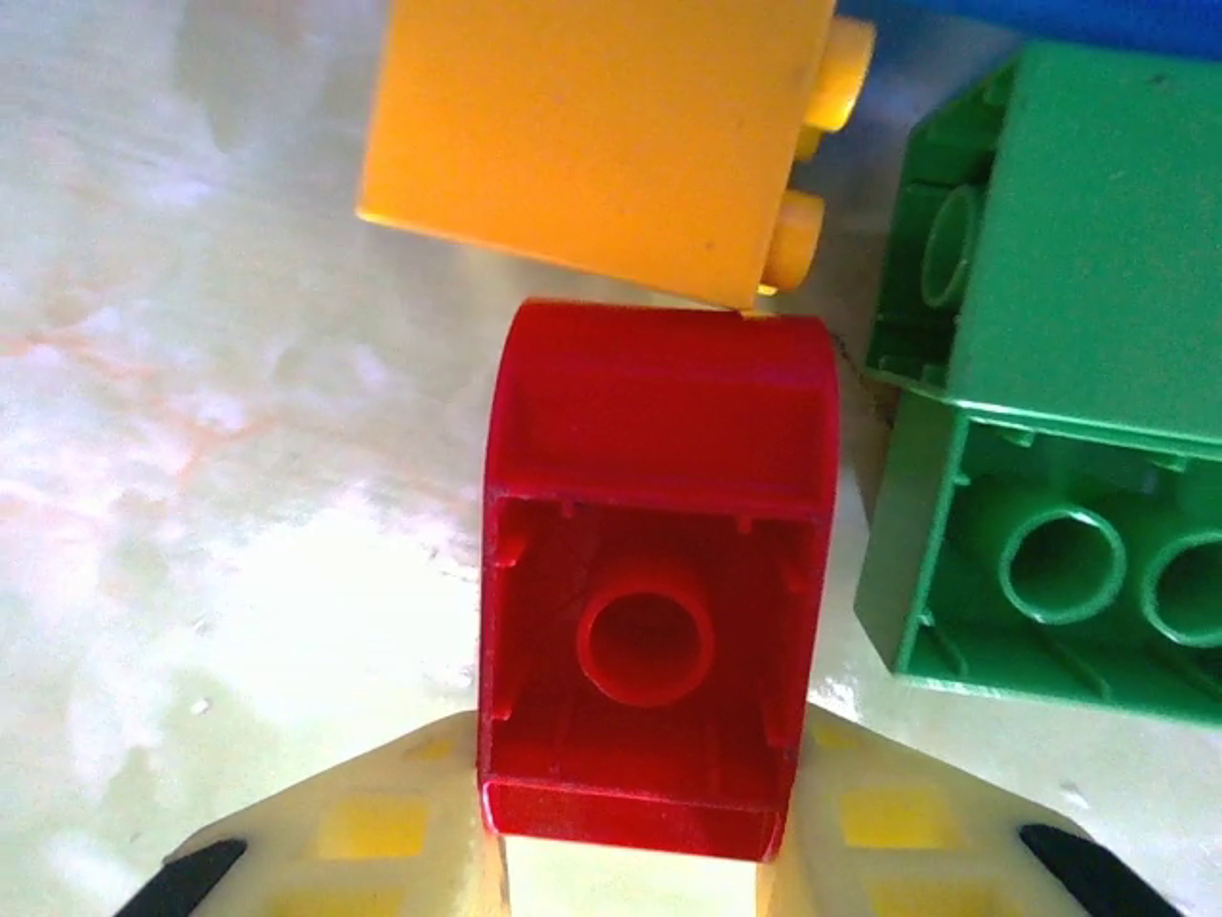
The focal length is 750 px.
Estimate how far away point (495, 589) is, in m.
0.07
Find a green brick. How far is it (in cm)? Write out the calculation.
Location: (1079, 157)
Endpoints: (1041, 422), (1088, 48)
Apparent size = sqrt((1088 - 1041)**2 + (422 - 48)**2) = 377 px
Actual size ~ 3.2 cm
Distance = focal length * actual size / apparent size = 750 * 3.2 / 377 = 6.4 cm
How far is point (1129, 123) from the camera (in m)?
0.06
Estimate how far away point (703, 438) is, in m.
0.07
